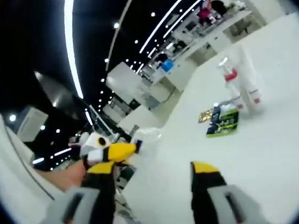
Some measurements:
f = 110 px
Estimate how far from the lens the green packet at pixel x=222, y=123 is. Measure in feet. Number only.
1.0
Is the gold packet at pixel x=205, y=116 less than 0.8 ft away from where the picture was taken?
no
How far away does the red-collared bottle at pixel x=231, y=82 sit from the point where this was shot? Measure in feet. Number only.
0.7
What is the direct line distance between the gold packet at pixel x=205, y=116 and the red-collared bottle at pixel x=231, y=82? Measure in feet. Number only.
0.7
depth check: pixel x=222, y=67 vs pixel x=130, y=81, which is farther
pixel x=130, y=81
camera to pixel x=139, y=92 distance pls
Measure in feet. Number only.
15.4
